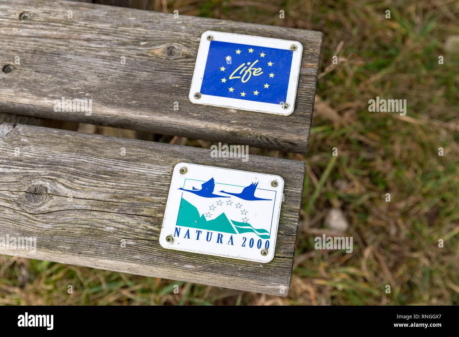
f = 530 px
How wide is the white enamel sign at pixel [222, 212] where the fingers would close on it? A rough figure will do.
108 mm, roughly.

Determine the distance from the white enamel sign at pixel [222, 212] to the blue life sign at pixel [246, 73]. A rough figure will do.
roughly 146 mm

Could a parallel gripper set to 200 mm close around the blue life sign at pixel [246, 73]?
yes

